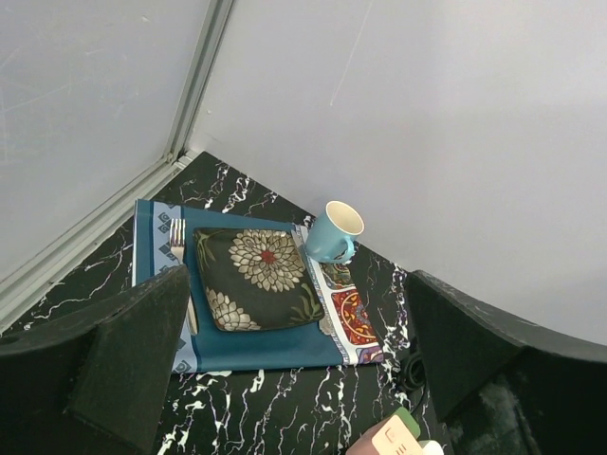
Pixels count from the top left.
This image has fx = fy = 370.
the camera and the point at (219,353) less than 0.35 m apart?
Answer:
Nope.
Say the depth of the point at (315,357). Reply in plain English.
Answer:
The depth of the point at (315,357) is 0.562 m.
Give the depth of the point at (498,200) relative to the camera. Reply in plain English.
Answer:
The range from the camera to the point at (498,200) is 0.703 m.
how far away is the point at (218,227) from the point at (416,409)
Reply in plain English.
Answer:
The Euclidean distance from the point at (416,409) to the point at (218,227) measures 0.444 m.
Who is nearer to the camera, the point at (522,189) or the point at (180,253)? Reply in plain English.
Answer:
Between the point at (522,189) and the point at (180,253), the one that comes first in depth is the point at (180,253).
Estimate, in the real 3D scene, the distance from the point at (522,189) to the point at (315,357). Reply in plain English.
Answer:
As the crow flies, the point at (522,189) to the point at (315,357) is 0.484 m.
